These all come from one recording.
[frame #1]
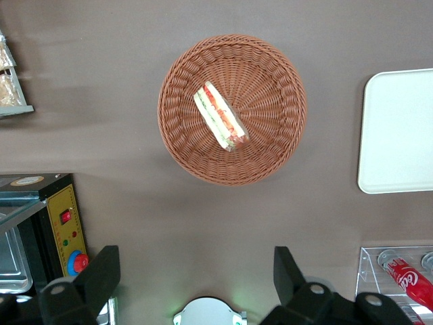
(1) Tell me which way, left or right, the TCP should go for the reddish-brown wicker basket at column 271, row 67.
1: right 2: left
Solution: 1: right
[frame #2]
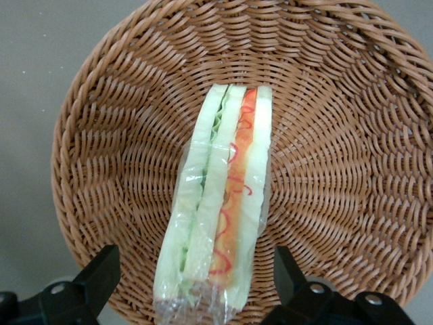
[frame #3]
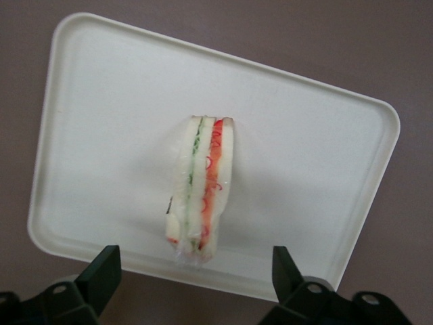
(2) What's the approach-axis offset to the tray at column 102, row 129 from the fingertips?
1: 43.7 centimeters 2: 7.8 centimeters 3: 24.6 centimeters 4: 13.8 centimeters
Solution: 4: 13.8 centimeters
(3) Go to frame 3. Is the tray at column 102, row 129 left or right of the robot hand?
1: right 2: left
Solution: 2: left
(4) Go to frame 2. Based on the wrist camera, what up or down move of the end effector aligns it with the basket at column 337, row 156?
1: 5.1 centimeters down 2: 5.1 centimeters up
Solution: 2: 5.1 centimeters up
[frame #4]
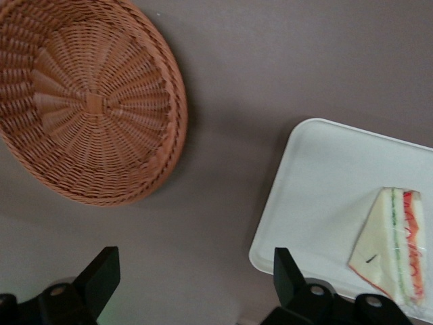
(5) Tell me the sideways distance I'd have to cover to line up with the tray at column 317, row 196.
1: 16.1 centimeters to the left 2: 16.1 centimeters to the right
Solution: 2: 16.1 centimeters to the right
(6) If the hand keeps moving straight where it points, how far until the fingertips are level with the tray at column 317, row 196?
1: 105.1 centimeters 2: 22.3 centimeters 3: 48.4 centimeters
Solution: 2: 22.3 centimeters
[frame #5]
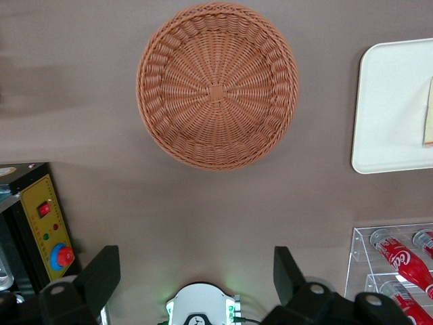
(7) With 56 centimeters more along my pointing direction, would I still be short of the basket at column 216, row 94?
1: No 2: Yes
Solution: 1: No
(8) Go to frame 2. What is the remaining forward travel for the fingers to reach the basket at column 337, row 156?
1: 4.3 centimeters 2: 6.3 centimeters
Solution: 2: 6.3 centimeters
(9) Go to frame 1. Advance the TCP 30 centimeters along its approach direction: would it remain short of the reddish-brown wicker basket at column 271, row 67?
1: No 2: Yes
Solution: 2: Yes
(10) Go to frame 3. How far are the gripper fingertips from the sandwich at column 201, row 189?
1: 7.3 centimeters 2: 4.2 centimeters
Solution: 1: 7.3 centimeters
